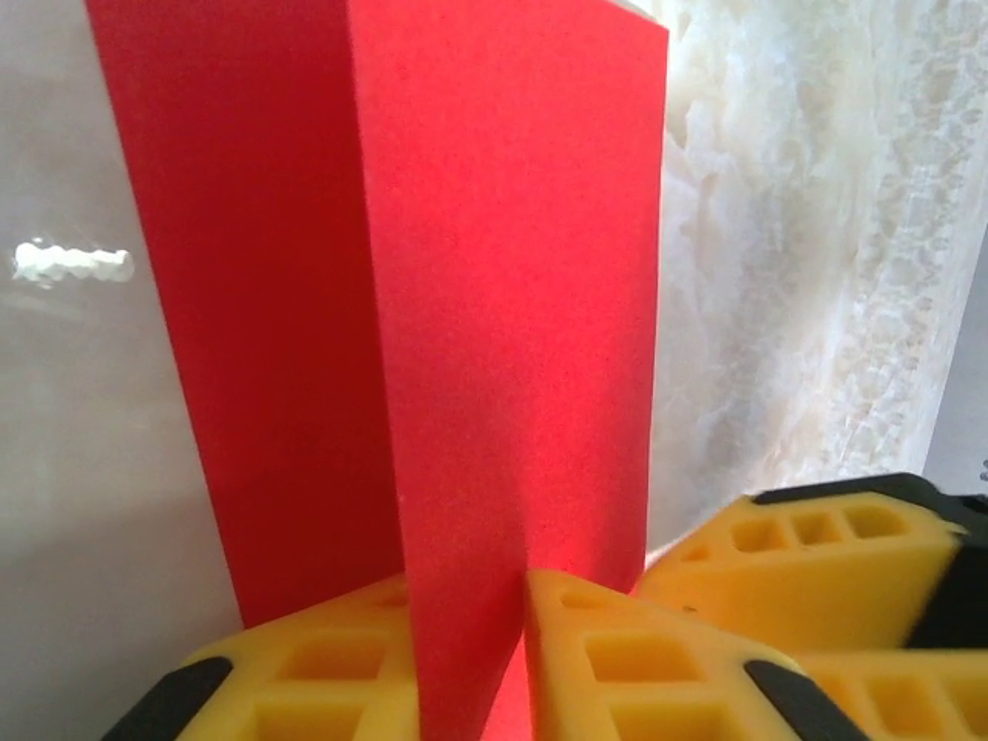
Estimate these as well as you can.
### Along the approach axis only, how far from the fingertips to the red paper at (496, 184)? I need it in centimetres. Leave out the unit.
1.1

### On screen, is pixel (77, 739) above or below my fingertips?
Below

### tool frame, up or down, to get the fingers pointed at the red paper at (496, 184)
up

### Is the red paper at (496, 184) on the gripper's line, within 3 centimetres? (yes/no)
No

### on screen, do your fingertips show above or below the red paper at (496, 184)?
Below

